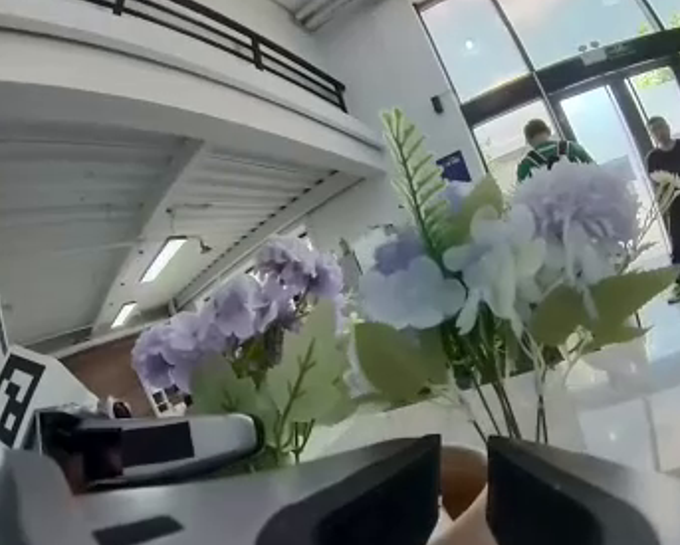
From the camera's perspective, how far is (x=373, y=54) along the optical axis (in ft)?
11.284

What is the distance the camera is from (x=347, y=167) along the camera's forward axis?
10.592 ft

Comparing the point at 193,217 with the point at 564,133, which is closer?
the point at 564,133

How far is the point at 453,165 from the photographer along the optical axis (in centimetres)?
299.0

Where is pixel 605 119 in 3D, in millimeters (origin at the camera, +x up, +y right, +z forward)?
(1774, 2657, 2185)

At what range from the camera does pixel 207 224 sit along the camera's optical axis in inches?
156.74

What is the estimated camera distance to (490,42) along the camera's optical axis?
2.812 metres

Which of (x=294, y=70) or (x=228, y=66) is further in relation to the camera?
(x=294, y=70)

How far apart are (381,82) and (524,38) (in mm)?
1791

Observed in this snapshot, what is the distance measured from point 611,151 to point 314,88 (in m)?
3.419

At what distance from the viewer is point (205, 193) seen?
3223 mm

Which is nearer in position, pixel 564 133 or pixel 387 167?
pixel 564 133

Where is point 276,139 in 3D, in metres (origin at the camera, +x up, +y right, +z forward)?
(1.007, -0.527, 2.363)

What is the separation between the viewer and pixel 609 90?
210.1 centimetres

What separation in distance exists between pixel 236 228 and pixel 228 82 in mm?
2721

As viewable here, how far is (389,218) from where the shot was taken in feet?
11.408

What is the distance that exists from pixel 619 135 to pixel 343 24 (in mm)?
3794

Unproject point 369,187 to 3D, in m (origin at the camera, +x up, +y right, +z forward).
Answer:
(1.019, 0.320, 3.606)

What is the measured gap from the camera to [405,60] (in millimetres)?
3219

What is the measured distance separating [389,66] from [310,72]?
0.937 meters

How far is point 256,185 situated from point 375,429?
3326mm
